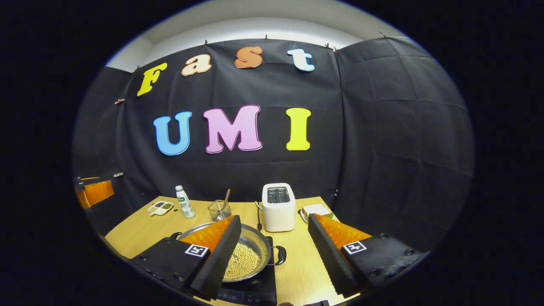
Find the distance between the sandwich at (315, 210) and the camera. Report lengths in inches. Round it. 22in
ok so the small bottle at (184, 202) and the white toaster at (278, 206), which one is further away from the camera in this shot The small bottle
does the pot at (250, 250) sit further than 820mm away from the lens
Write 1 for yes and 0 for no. 0
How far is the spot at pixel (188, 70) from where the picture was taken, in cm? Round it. 71cm
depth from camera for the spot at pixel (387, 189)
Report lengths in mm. 599mm
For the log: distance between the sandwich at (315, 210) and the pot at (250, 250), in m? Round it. 0.34m
